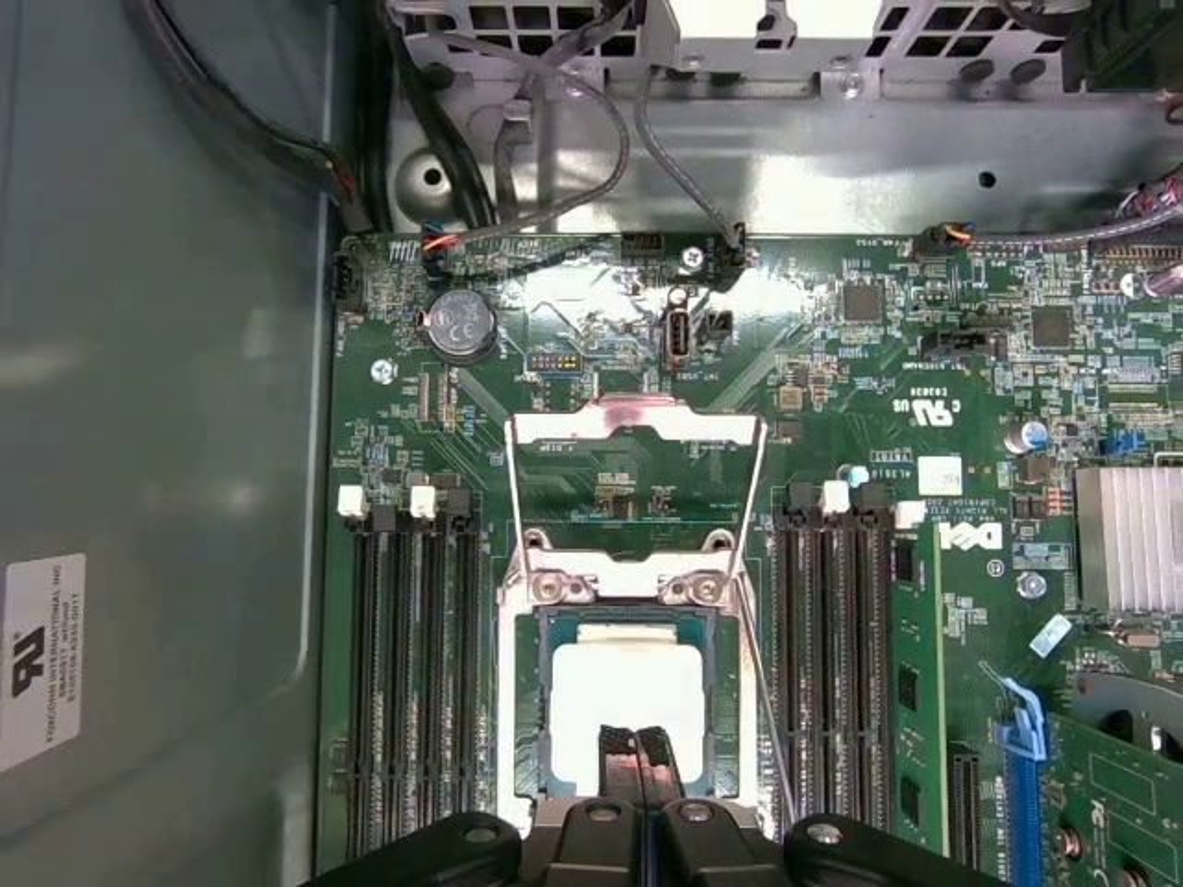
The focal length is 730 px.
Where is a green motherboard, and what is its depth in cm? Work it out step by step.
Location: (926, 401)
Edge pixels: (326, 547), (1082, 563)
Apparent size = √((1082 − 326)² + (563 − 547)²) = 756 px
Actual size ≈ 22.6 cm
Distance from the camera = focal length × actual size / apparent size = 730 × 22.6 / 756 = 21.8 cm
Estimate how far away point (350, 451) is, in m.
0.22
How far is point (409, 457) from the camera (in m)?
0.22
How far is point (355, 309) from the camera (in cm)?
22.5
